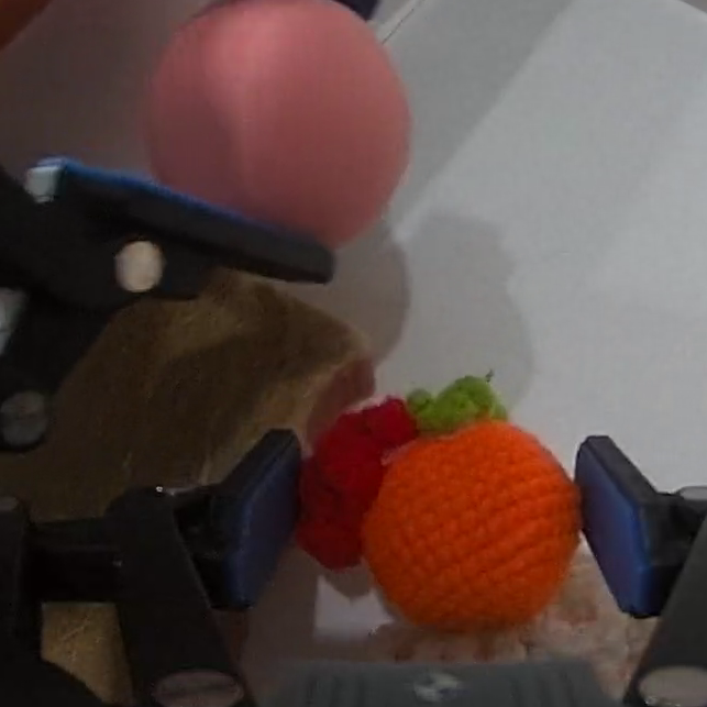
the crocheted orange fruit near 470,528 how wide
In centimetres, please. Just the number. 3.1
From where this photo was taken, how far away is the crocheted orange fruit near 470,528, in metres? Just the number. 0.106
